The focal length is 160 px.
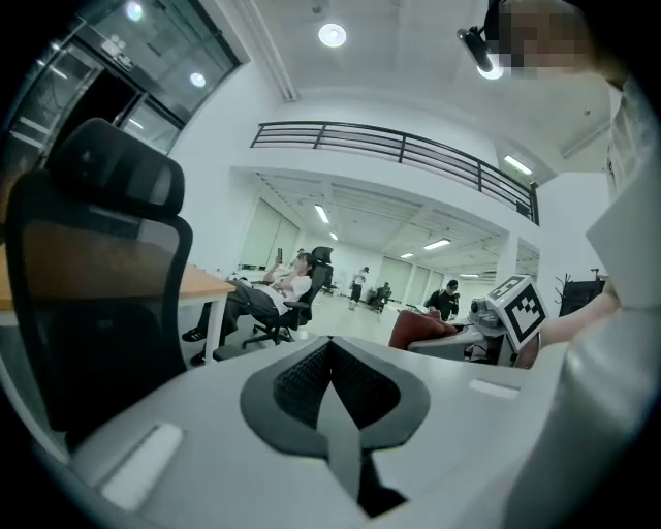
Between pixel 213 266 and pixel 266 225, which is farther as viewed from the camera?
pixel 266 225

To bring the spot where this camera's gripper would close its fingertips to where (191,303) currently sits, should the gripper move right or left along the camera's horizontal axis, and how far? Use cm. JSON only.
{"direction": "left", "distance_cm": 52.1}

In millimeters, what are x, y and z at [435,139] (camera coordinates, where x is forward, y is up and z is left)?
(2135, 2256, -1946)

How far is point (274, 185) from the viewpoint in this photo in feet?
12.158

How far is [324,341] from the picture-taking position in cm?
9.8

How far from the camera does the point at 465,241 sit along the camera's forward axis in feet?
10.498

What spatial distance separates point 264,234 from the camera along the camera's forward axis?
14.719 ft

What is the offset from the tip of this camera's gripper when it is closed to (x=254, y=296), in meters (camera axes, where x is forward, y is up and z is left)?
(0.989, -0.205, 0.575)

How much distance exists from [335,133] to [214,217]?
2778 mm

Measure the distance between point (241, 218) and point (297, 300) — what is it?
9.547 feet

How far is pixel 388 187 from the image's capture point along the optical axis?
6.913ft

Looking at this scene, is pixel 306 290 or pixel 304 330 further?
pixel 304 330

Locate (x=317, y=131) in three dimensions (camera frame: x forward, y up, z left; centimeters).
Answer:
(247.2, 247.3, 23.6)

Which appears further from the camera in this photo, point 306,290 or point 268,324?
point 306,290

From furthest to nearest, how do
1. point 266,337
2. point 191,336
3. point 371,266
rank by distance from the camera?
point 371,266 > point 266,337 > point 191,336

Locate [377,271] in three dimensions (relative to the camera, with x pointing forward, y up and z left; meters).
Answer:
(5.930, -0.369, -1.841)

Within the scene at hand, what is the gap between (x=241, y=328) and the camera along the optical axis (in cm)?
151.8

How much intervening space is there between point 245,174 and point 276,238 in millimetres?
2470

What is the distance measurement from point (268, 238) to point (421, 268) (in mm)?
5735

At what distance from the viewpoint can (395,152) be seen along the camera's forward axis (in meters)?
2.215

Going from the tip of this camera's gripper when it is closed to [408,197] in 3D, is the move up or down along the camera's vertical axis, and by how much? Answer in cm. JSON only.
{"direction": "up", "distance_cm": 105.3}

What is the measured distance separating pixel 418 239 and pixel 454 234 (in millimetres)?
1078

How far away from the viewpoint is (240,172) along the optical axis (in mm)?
2790

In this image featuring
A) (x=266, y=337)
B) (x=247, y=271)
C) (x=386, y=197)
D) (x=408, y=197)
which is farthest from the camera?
(x=247, y=271)

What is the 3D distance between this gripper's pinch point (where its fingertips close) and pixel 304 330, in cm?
251.0

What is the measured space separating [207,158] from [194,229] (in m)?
1.269

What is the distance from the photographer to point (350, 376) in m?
0.077
